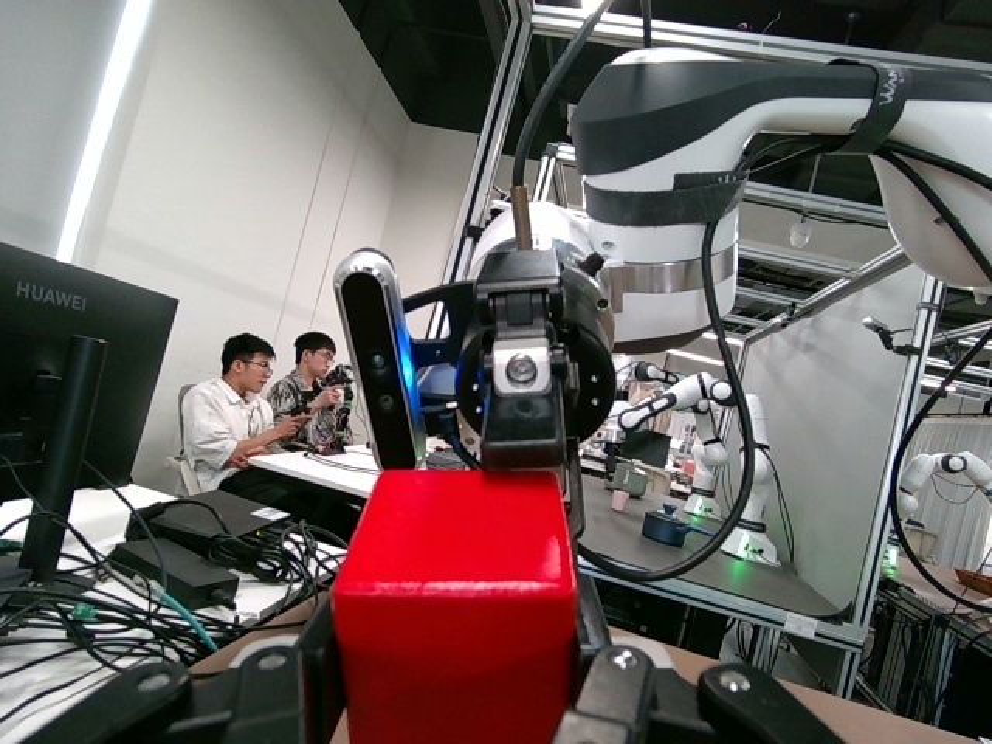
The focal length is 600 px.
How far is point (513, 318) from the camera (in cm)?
19.4
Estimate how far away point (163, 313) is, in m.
0.986
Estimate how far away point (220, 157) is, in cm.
312.9
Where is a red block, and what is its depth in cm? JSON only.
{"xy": [453, 595], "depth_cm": 11.5}
